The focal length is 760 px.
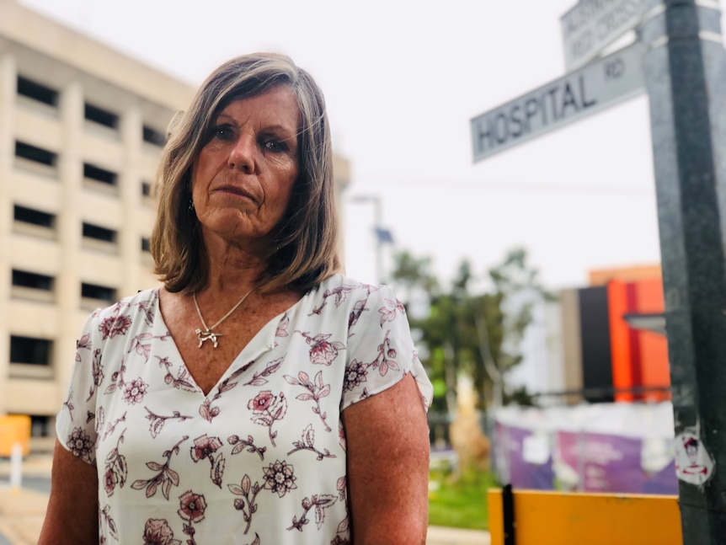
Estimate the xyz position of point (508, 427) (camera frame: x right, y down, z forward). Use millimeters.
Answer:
(3052, 3255, 16016)

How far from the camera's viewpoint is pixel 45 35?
8.10m

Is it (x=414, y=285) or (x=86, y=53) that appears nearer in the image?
(x=86, y=53)

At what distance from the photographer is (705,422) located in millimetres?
1954

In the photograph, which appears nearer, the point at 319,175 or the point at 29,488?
the point at 319,175

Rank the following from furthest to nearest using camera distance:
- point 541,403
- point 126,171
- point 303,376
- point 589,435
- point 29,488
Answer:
point 541,403, point 589,435, point 126,171, point 29,488, point 303,376

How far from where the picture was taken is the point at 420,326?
3541cm

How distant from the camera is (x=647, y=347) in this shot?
27.9 meters

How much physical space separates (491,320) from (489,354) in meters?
1.66

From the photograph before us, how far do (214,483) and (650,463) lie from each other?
32.9 feet

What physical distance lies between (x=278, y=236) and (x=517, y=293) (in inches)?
1404

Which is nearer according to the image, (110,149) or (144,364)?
(144,364)

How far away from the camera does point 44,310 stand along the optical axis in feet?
23.0

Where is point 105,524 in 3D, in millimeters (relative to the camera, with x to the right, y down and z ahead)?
(-474, 463, 1403)

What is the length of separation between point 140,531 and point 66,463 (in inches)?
11.3

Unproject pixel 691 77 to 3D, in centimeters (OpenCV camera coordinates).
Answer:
(91, -54, 211)

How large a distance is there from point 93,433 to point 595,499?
4.49 feet

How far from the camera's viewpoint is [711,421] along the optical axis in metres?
1.95

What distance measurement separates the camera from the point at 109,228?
23.9ft

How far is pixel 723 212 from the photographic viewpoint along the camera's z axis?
6.66 feet

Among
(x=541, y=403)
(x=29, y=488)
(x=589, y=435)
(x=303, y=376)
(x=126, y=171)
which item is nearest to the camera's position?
(x=303, y=376)

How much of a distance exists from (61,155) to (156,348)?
6413 mm

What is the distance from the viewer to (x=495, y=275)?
35.7 meters
